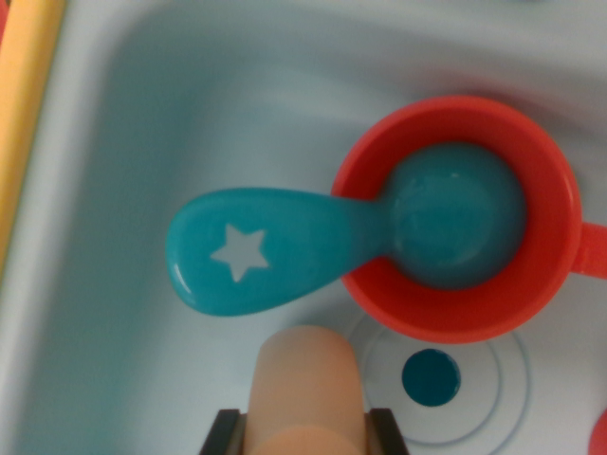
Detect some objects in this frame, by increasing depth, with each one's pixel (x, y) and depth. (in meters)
1. red cup: [557, 243]; 0.140 m
2. toy sink: [148, 109]; 0.148 m
3. teal spoon: [450, 216]; 0.152 m

